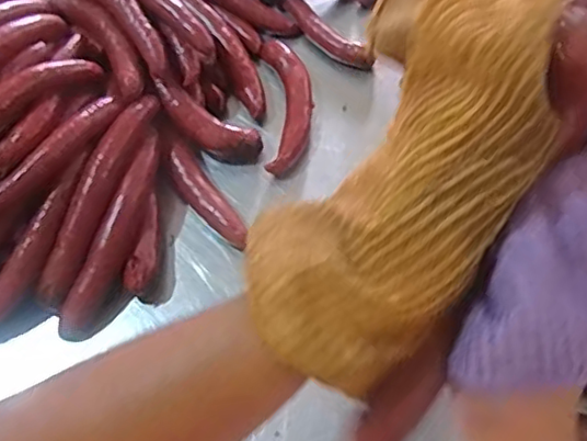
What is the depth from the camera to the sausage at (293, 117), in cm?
93.6
